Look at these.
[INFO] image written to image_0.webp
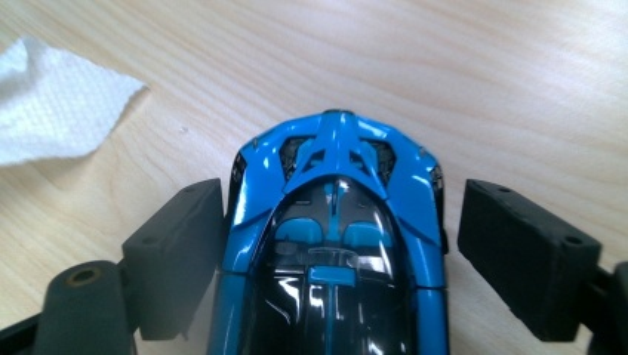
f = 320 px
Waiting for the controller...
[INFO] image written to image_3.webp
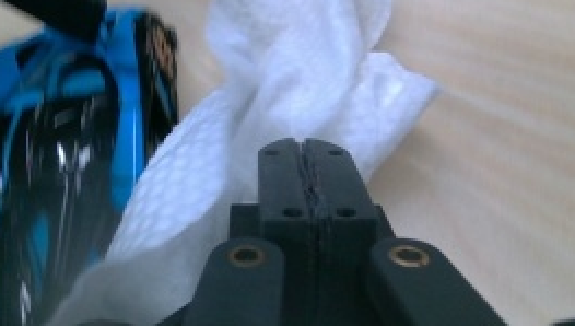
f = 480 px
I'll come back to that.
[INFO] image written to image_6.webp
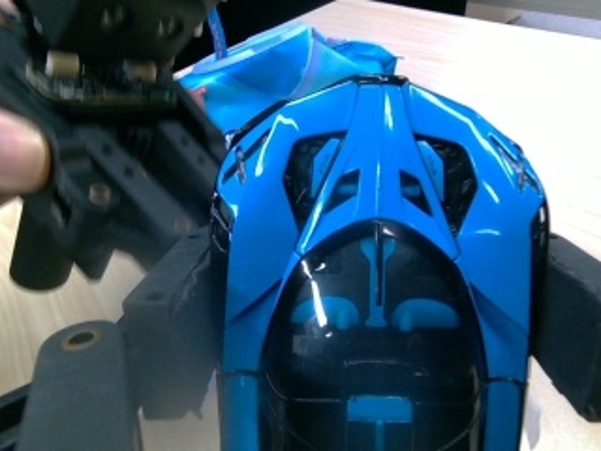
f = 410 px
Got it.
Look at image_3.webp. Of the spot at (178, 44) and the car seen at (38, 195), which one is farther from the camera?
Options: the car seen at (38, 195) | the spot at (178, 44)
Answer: the spot at (178, 44)
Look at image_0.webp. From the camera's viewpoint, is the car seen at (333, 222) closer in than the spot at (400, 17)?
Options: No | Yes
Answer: Yes
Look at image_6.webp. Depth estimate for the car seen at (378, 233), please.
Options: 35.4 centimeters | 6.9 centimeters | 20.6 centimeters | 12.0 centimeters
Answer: 6.9 centimeters
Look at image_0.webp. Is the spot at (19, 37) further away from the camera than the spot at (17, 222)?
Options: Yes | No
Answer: Yes
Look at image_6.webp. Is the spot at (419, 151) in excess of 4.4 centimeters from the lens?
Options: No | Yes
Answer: Yes
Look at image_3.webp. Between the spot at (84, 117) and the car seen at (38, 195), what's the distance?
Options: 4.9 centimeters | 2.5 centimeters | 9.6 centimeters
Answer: 2.5 centimeters
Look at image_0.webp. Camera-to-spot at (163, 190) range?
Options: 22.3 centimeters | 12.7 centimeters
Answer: 12.7 centimeters
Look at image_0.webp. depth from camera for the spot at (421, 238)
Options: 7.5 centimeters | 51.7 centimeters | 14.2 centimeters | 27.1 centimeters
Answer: 7.5 centimeters
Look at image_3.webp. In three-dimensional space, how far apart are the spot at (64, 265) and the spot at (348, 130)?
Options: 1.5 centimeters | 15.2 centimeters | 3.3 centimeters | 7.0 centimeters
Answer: 7.0 centimeters
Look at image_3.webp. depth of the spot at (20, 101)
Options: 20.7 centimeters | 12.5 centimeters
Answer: 12.5 centimeters
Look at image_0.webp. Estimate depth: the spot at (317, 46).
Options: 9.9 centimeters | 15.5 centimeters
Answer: 15.5 centimeters
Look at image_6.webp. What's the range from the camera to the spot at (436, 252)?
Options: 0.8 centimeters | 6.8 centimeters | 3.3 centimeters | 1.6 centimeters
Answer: 6.8 centimeters
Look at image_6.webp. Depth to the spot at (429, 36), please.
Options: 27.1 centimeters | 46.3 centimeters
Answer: 46.3 centimeters
